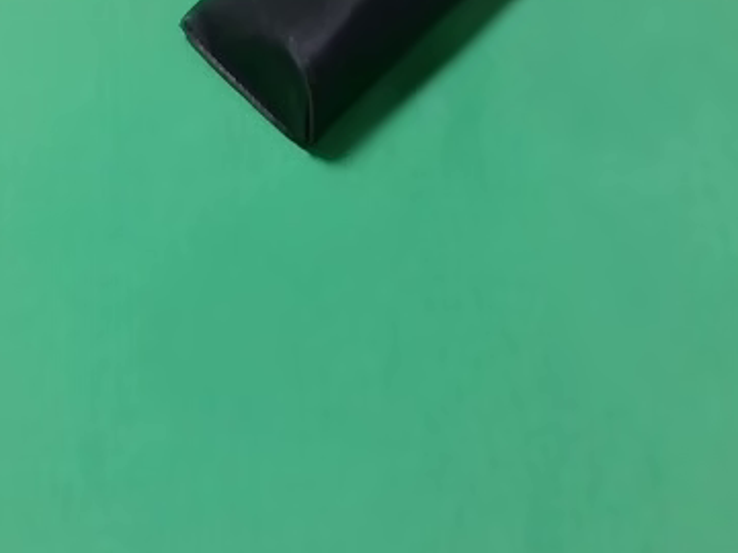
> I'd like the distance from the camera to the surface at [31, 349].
About 37.9 centimetres from the camera.
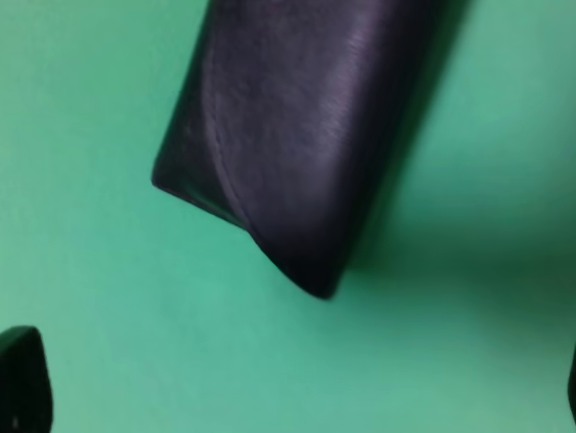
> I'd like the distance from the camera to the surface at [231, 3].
About 18.4 centimetres from the camera.
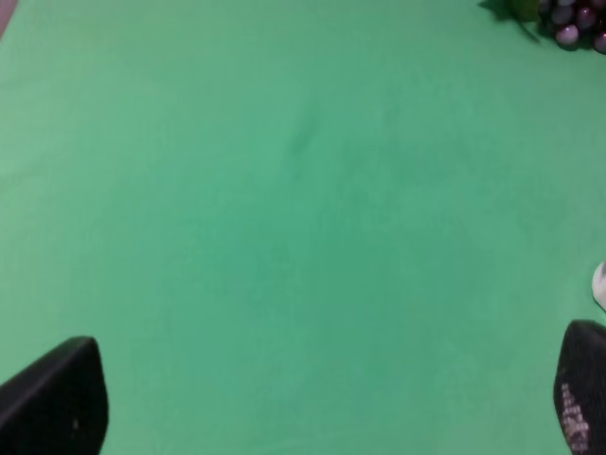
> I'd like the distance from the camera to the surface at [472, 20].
About 53.5 centimetres from the camera.
